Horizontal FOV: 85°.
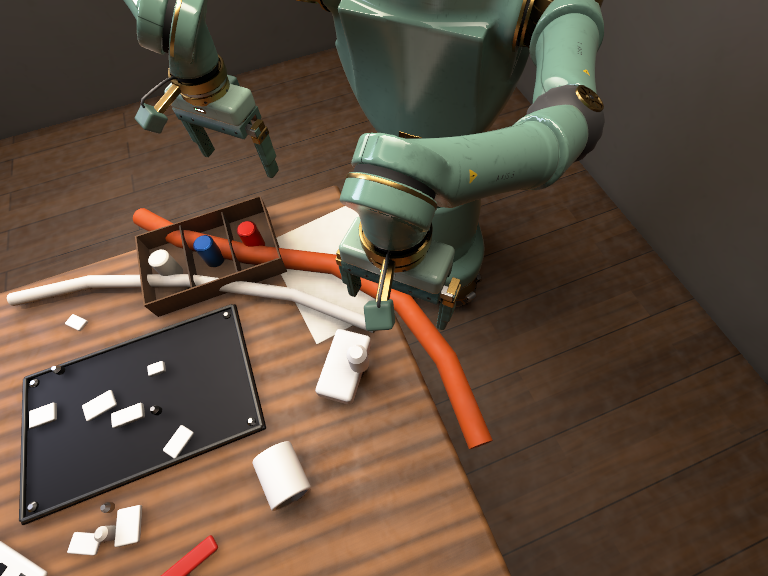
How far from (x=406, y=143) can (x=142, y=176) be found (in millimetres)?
2153

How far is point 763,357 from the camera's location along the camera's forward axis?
4.713 ft

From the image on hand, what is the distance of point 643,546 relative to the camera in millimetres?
1254

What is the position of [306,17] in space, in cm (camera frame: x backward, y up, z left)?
(-226.9, 145.9, 41.8)

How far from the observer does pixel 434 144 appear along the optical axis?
1.116 ft

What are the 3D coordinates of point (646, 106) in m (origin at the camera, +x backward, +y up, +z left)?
(-1.531, 0.661, -0.955)

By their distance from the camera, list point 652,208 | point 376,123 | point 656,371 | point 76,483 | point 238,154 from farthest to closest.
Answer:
point 238,154 → point 652,208 → point 656,371 → point 376,123 → point 76,483

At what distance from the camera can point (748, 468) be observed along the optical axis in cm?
133.9

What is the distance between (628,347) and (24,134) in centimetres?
305.7

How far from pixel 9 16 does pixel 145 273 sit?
1853 millimetres

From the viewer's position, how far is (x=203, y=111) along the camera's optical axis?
0.55m

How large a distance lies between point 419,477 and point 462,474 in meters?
0.07

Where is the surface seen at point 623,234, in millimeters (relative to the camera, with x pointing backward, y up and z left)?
(-1772, 225, -1009)

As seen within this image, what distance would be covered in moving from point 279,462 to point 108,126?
231.7 cm

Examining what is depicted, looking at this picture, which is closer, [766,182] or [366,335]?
[366,335]

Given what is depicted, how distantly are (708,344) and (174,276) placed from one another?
69.45 inches

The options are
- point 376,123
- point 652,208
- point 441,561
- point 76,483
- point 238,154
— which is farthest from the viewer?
point 238,154

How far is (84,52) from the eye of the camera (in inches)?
79.89

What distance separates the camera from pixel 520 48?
793 millimetres

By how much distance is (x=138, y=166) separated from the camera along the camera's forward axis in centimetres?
207.9

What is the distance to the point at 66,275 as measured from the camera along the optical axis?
3.062 feet

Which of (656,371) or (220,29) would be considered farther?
(220,29)

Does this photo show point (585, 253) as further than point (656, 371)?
Yes
